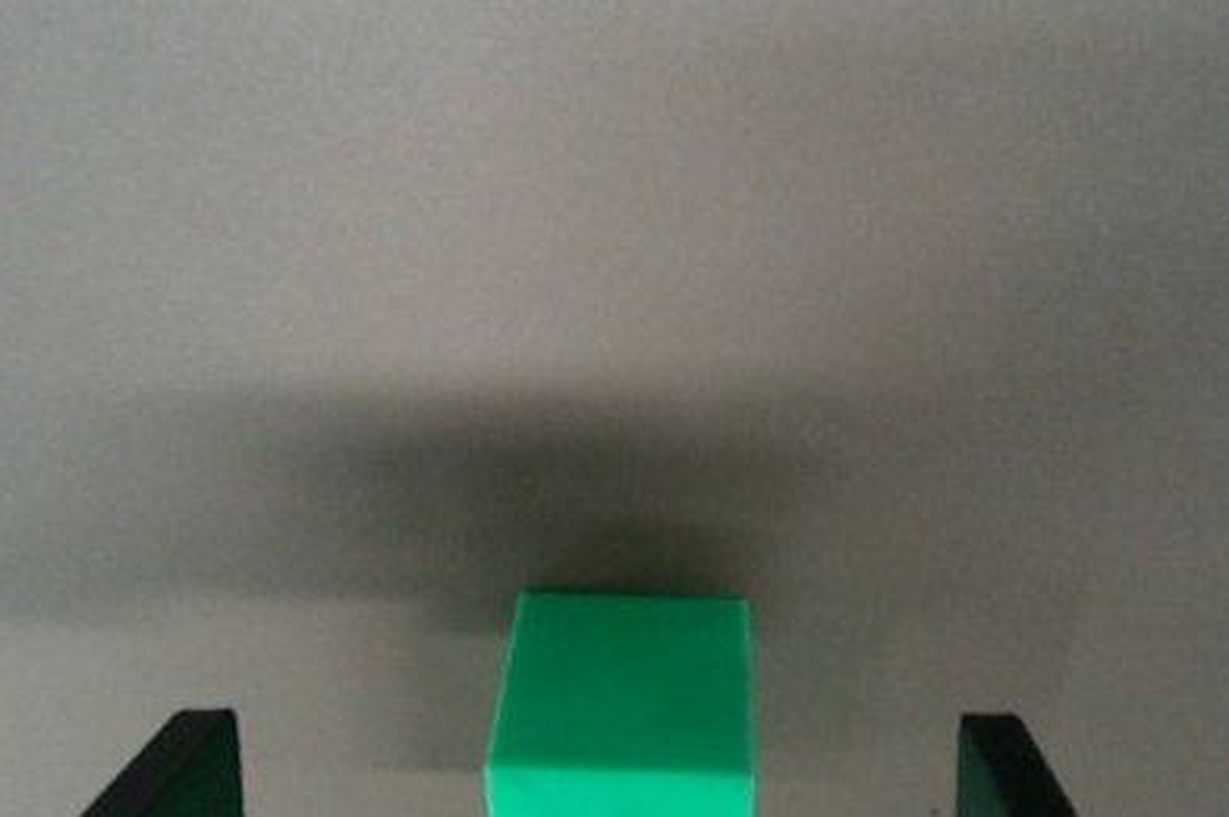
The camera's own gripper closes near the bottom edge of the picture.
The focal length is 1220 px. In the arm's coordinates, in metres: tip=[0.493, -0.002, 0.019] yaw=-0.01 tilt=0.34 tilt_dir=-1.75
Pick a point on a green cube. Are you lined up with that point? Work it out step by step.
Green cube: pixel (623, 724)
Going straight down, the gripper lands at: (602, 791)
Offset right in the image ≈ 0.004 m
Offset up in the image ≈ 0.015 m
Image right, in the arm's axes = (cos(yaw), sin(yaw)) = (cos(-0.01), sin(-0.01)) = (1.000, -0.010)
Image up, in the arm's axes = (-sin(yaw), cos(yaw)) = (0.010, 1.000)
Move = offset right * image right + offset up * image up = 0.004 * (1.000, -0.010) + 0.015 * (0.010, 1.000) = (0.004, 0.015) m
New position = tip + move = (0.493, -0.002) + (0.004, 0.015) = (0.497, 0.013) m
Distance to move = sqrt(0.004^2 + 0.015^2) = 0.016 m
Lined up (within 0.02 m)? 0.016 < 0.02, so yes
